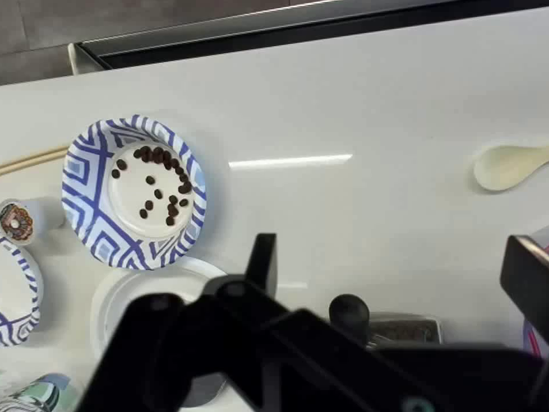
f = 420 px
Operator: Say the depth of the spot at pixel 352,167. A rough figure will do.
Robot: 38 cm.
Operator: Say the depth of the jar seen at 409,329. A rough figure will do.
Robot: 34 cm.
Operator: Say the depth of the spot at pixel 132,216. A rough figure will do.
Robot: 46 cm.
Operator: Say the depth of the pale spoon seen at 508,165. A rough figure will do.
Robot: 33 cm.
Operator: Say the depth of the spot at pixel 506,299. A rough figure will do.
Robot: 36 cm.
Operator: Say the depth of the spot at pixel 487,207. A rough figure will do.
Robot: 35 cm.
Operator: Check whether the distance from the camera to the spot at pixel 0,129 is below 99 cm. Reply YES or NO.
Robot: YES.
